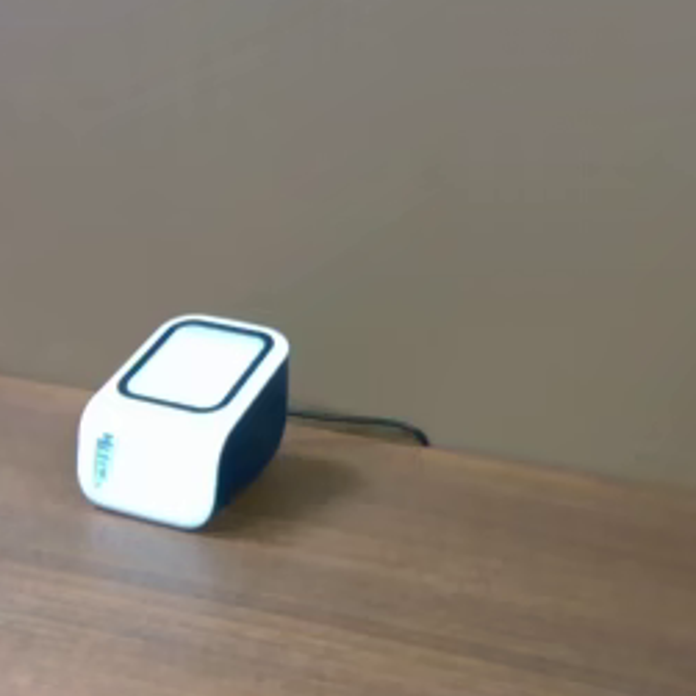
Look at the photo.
1. Check whether the width of the white barcode scanner is under 64 millimetres.
Nope.
2. Estimate depth: the white barcode scanner. Measure in millimeters.
495 millimetres.
